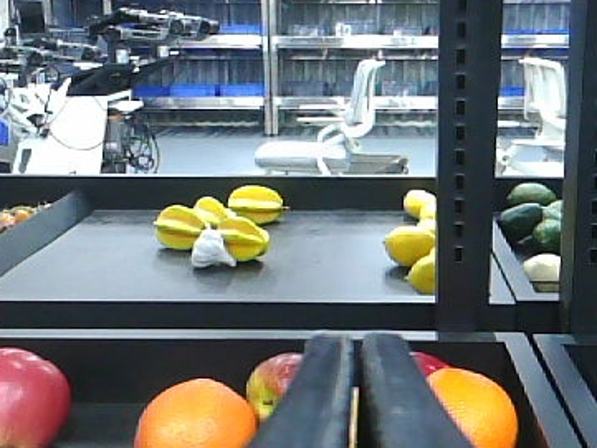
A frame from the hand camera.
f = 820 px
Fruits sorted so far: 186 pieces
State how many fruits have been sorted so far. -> So far, 186 pieces of fruit have been sorted.
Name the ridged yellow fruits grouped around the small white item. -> star fruits
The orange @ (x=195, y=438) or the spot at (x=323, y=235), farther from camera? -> The spot at (x=323, y=235)
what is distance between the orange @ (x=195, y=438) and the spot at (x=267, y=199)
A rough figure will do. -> Approx. 34 in
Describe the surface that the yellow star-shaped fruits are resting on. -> a flat black display shelf
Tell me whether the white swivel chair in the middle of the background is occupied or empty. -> empty
